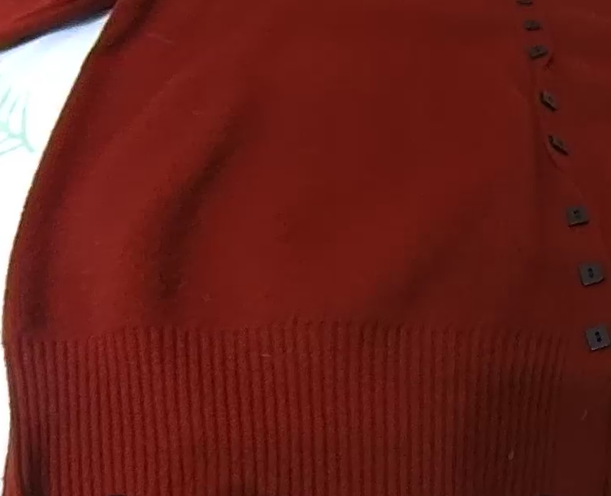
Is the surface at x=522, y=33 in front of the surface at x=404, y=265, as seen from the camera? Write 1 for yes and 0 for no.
0
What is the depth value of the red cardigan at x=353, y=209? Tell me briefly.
It's roughly 0.227 metres from the lens.
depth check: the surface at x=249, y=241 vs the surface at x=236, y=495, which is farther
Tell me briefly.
I think the surface at x=249, y=241.
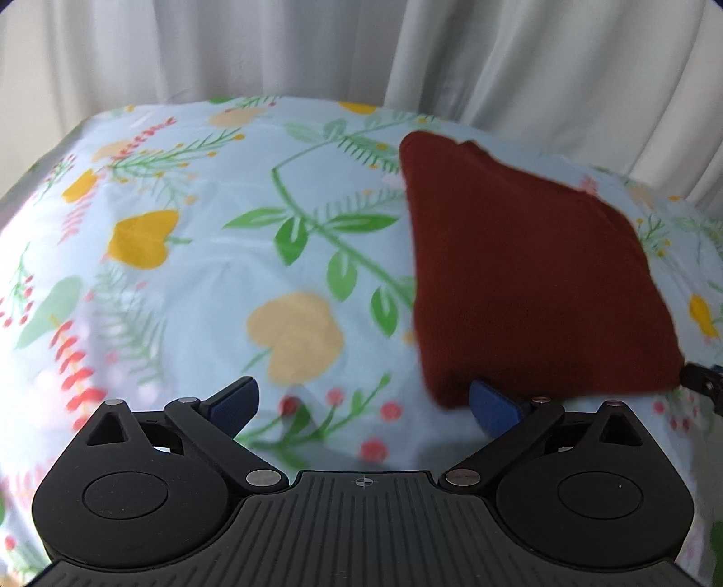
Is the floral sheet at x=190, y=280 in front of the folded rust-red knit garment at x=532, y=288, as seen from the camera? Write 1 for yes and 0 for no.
0
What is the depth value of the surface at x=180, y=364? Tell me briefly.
It's roughly 0.180 metres from the lens.
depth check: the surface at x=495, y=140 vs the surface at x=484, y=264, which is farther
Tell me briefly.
I think the surface at x=495, y=140.
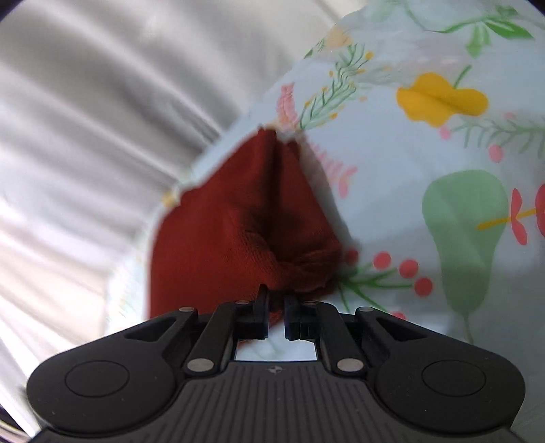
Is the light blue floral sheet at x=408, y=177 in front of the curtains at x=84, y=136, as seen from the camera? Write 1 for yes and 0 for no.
1
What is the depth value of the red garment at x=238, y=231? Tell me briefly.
It's roughly 0.160 metres from the lens.
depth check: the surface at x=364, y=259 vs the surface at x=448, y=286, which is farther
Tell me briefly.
I think the surface at x=364, y=259.
